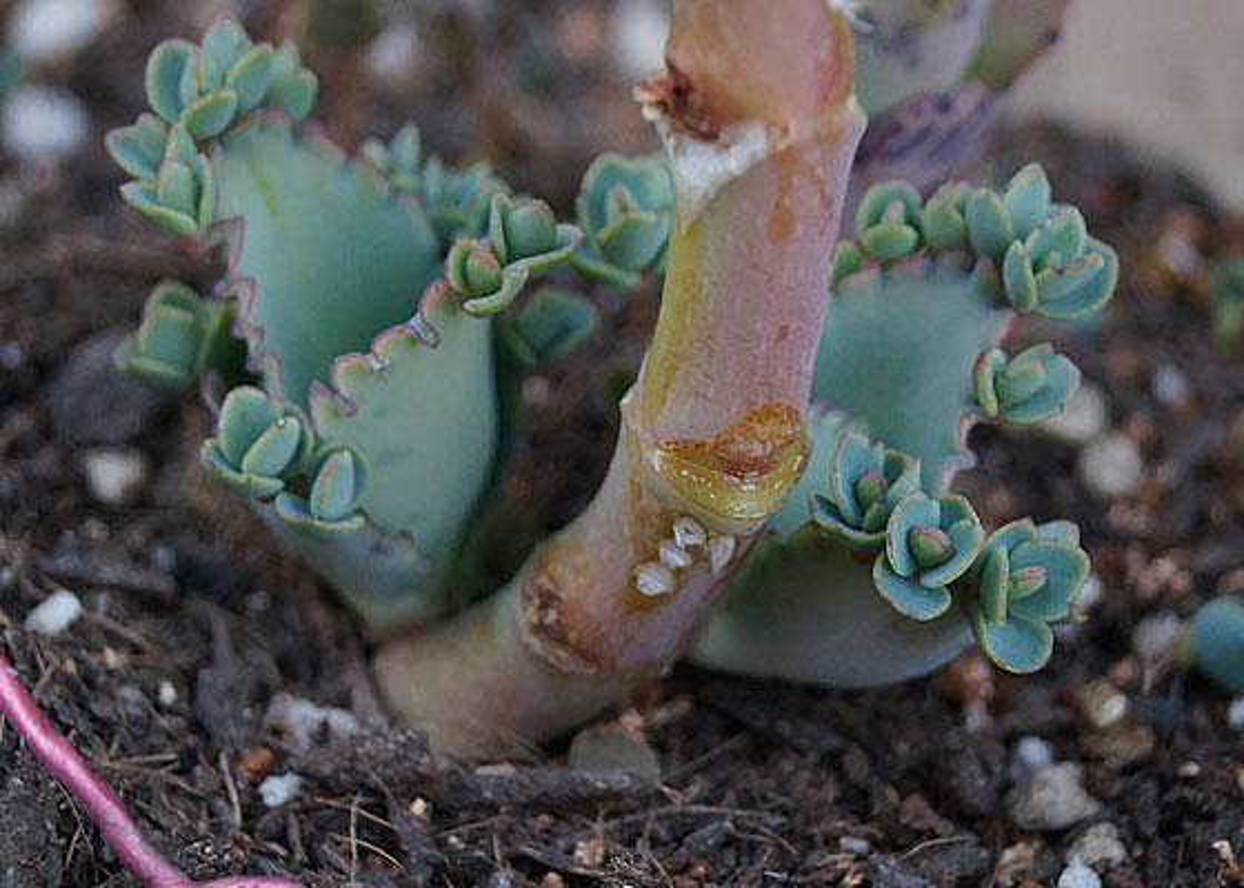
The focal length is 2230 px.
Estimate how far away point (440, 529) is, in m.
0.160
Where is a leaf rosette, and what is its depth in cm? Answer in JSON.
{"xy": [1025, 591], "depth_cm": 14.0}
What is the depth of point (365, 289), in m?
0.159
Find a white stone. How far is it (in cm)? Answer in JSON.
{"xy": [1051, 800], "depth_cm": 16.2}
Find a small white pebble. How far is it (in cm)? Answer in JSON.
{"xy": [309, 722], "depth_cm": 16.0}
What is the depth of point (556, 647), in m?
0.154
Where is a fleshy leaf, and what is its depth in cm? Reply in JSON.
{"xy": [325, 247], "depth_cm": 15.7}
